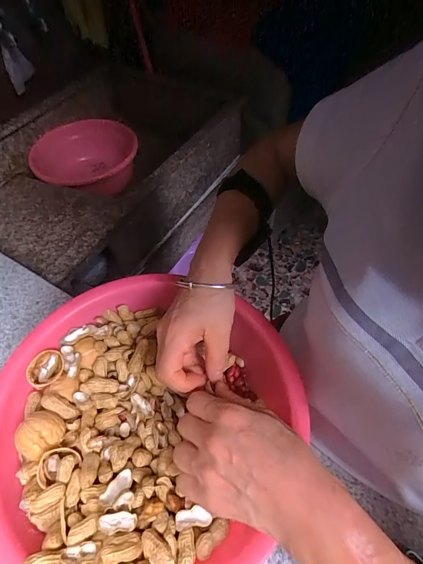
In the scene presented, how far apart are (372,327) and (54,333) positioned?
0.286 meters

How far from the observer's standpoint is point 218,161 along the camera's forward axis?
1132mm

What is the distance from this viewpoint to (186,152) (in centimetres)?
92.0

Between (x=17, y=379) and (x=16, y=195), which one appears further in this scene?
(x=16, y=195)

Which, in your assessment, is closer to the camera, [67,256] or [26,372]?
[26,372]

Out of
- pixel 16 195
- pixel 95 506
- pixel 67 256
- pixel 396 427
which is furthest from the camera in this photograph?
pixel 16 195

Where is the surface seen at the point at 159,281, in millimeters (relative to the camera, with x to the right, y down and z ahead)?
(-56, 0, 345)

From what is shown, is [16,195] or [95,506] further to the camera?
[16,195]

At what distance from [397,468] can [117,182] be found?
114.0 cm

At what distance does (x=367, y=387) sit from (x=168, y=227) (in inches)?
34.38

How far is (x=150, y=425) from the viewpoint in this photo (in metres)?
0.295

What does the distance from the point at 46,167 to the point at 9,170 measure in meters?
0.154

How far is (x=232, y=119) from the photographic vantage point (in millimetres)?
1070

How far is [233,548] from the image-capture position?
222mm

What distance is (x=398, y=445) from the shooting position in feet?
0.636

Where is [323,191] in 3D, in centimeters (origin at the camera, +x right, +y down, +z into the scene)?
(10.5, -8.5, 30.0)

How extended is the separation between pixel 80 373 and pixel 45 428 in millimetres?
55

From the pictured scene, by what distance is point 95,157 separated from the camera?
47.51 inches

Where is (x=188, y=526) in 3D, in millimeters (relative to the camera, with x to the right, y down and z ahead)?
(-17, 181, 237)

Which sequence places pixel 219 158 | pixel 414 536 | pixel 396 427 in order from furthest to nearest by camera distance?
pixel 219 158, pixel 414 536, pixel 396 427

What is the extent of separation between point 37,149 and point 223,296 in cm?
112.6

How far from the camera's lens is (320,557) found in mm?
191

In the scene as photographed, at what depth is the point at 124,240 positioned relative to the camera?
2.885ft
